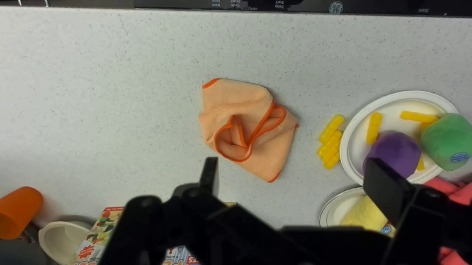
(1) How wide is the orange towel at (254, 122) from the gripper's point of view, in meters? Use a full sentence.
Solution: The real width of the orange towel at (254, 122) is roughly 0.166 m.
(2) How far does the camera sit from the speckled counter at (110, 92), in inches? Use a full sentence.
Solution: From the lens, the speckled counter at (110, 92) is about 17.4 in away.
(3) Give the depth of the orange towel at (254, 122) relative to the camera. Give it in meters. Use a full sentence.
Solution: Measured from the camera, the orange towel at (254, 122) is 0.414 m away.
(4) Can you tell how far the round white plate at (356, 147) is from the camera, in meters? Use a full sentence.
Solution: The round white plate at (356, 147) sits 0.444 m from the camera.
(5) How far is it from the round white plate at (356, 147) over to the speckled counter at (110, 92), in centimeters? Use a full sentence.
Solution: As the crow flies, the round white plate at (356, 147) to the speckled counter at (110, 92) is 41.2 cm.
